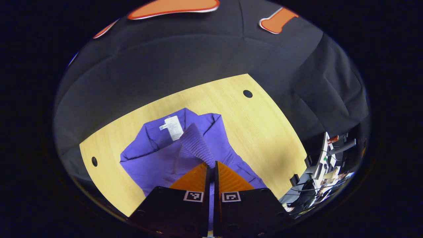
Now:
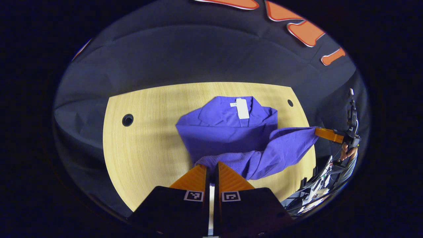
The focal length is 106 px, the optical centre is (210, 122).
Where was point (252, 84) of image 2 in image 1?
[189, 90]
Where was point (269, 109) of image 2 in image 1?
[211, 115]
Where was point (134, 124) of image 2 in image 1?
[100, 163]
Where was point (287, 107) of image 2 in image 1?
[242, 100]
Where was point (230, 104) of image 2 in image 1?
[160, 128]
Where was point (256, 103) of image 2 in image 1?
[191, 114]
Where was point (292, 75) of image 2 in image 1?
[234, 60]
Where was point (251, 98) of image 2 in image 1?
[184, 110]
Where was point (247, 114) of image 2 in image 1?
[181, 132]
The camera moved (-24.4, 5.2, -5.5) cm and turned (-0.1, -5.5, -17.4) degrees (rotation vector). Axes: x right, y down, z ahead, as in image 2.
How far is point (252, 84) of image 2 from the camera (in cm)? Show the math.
In image 1: (189, 90)
Lens distortion: too large to triangulate
Depth by eye ≈ 53.2 cm
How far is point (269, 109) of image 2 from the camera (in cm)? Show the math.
In image 1: (211, 115)
Lens distortion: too large to triangulate
Depth by eye ≈ 47.3 cm
